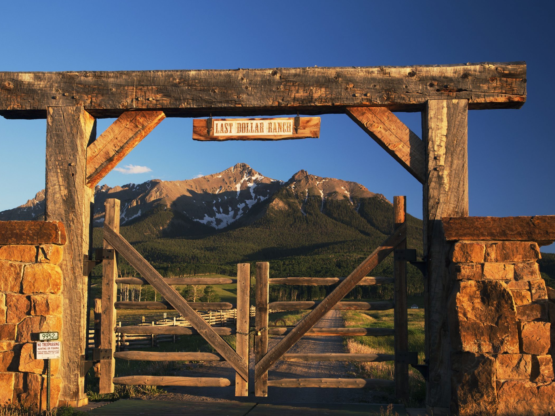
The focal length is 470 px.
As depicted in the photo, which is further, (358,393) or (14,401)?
(358,393)

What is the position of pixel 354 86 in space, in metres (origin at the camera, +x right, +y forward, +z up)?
(1.07, 6.63, 1.70)

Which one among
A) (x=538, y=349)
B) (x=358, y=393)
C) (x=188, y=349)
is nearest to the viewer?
(x=538, y=349)

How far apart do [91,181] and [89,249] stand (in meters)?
0.98

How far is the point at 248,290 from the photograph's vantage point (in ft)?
22.6

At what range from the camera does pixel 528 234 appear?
5.53 meters

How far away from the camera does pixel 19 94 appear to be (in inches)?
262

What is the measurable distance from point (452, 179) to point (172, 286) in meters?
4.90

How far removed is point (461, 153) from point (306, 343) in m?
15.4

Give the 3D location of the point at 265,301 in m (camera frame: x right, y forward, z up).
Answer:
(-0.17, 6.75, -1.35)

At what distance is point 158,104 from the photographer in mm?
6685

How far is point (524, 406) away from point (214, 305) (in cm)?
400

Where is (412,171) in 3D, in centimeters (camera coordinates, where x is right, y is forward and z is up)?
(190, 670, 51)

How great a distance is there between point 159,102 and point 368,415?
500cm

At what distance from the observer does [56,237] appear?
19.7 ft

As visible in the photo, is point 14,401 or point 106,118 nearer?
point 14,401

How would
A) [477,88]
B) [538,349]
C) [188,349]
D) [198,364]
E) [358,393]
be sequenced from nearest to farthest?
[538,349] → [477,88] → [358,393] → [198,364] → [188,349]

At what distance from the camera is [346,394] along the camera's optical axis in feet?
30.0

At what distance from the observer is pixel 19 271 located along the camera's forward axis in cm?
588

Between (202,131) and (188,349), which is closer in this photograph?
(202,131)

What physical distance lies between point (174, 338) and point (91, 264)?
22091mm

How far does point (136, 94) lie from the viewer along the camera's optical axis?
22.0ft

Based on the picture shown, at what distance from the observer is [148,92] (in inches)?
264
